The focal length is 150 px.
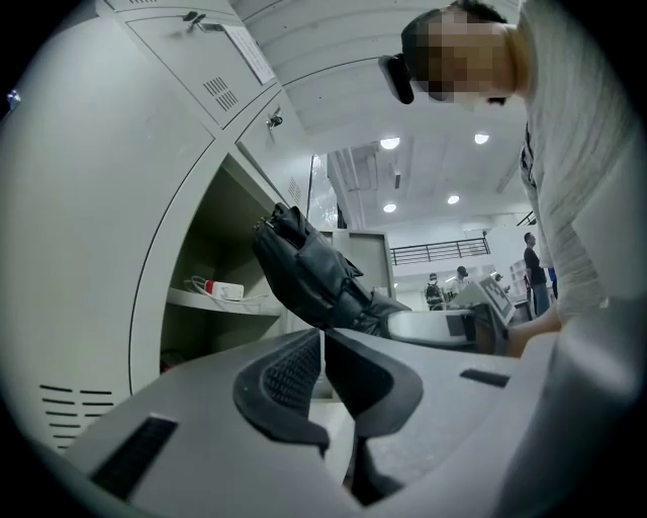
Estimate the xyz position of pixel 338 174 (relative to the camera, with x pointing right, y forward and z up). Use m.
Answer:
(0.388, 3.791, 2.236)

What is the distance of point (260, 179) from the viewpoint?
0.274 m

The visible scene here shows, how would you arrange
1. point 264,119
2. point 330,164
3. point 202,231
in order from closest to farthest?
point 264,119
point 202,231
point 330,164

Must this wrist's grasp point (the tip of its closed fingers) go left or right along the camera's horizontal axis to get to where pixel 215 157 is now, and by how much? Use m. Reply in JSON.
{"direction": "left", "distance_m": 0.166}

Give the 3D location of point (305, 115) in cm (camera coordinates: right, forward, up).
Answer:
(-18.2, 122.4, 145.2)

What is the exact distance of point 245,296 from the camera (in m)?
0.450

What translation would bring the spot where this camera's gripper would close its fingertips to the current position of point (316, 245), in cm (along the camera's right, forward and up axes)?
(-1.5, 4.5, 6.6)

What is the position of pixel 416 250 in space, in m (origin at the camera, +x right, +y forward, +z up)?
(3.725, 5.628, 0.302)

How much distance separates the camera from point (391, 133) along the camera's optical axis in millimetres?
1137

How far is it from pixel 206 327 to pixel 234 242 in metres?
0.345

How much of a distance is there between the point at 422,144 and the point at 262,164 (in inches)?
192.49

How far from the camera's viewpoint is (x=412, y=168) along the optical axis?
381.8cm

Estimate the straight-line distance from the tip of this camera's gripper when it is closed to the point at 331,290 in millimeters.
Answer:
47

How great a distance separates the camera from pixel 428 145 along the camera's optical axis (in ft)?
10.166

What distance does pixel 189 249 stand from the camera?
450 millimetres

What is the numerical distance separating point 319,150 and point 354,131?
393 mm

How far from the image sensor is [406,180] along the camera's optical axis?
421.5 centimetres

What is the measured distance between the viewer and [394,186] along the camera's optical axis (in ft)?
14.617

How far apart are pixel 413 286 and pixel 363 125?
5726 millimetres

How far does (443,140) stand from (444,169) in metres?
1.008

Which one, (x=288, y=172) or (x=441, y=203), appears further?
(x=441, y=203)

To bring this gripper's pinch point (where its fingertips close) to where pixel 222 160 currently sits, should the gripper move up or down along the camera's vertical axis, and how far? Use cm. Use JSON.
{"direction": "up", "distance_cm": 20.4}

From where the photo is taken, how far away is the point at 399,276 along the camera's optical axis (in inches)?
223.16

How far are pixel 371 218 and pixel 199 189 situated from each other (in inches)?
246.29

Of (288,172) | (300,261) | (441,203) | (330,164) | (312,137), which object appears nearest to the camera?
(300,261)

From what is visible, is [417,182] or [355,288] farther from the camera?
[417,182]

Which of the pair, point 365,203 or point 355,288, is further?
point 365,203
